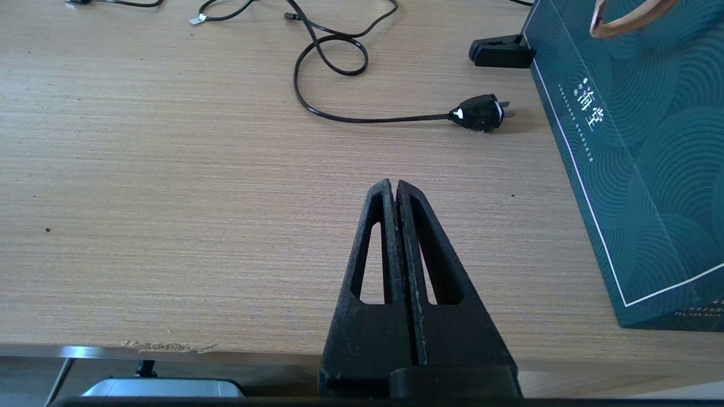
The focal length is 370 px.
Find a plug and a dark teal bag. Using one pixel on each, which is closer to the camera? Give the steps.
Plug: at (478, 115), depth ≈ 33.2 cm
Dark teal bag: at (632, 85), depth ≈ 25.8 cm
Comparison: 25.8 < 33.2
Closer to the camera: dark teal bag
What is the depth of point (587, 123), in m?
0.303
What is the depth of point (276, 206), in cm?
29.7
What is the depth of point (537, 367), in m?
0.255
